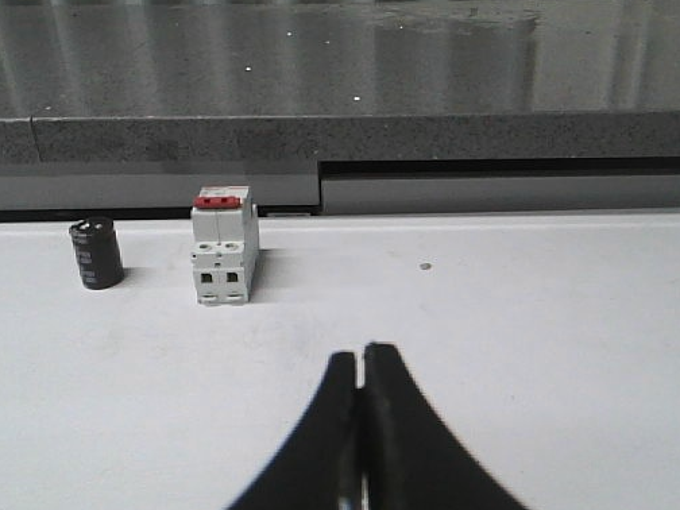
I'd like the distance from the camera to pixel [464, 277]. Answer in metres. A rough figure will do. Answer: 0.50 metres.
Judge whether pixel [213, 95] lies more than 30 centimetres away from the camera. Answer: Yes.
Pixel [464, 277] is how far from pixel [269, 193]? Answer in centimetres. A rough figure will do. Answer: 19 centimetres.
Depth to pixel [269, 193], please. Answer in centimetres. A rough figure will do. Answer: 59 centimetres.
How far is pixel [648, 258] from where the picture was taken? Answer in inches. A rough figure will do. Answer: 20 inches.
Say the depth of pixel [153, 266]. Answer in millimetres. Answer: 525 millimetres.
